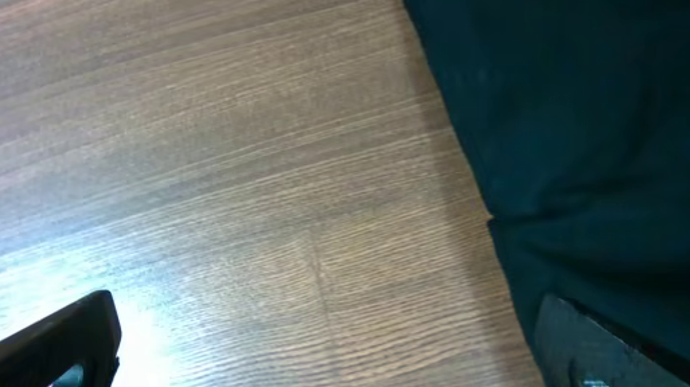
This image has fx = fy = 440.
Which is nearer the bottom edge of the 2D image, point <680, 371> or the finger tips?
Point <680, 371>
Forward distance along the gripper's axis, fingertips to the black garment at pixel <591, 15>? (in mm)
Around 188 mm
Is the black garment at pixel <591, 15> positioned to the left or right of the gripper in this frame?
Right
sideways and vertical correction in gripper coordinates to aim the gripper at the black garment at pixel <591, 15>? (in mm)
Right by 144 mm; up by 41 mm
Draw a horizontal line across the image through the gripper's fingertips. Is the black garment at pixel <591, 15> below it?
No
